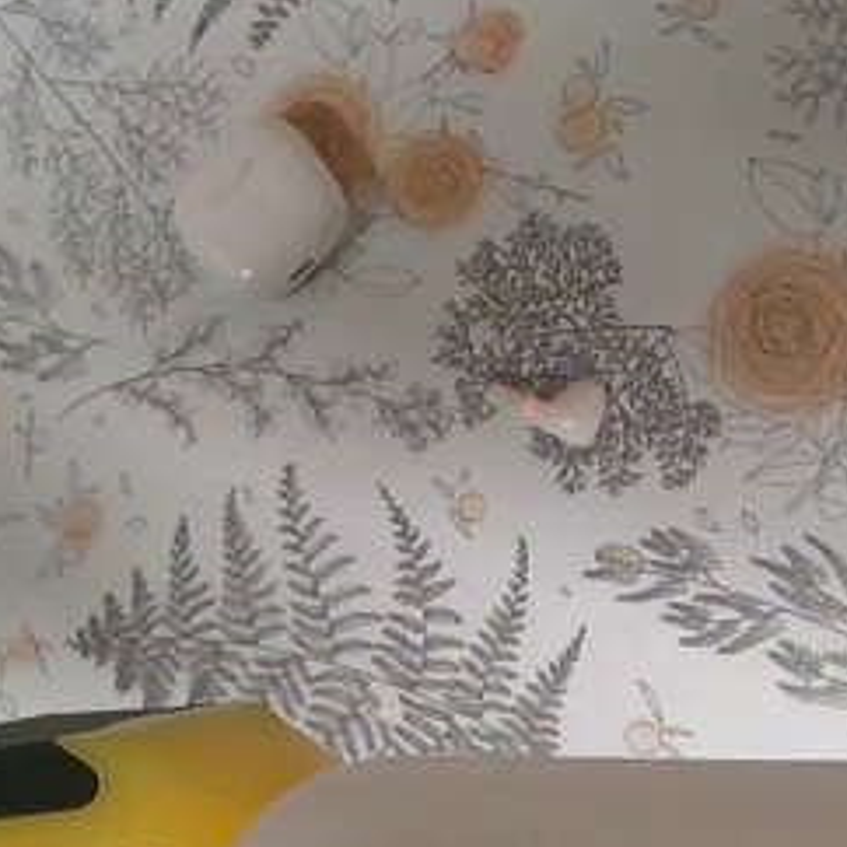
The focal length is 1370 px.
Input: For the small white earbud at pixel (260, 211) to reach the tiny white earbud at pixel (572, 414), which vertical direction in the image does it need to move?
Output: Down
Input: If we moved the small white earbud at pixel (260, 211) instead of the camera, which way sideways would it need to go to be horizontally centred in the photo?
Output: Right
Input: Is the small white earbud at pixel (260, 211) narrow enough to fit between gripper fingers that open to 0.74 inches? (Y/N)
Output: N
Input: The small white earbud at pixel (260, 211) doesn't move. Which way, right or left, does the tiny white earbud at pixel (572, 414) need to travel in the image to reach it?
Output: Left
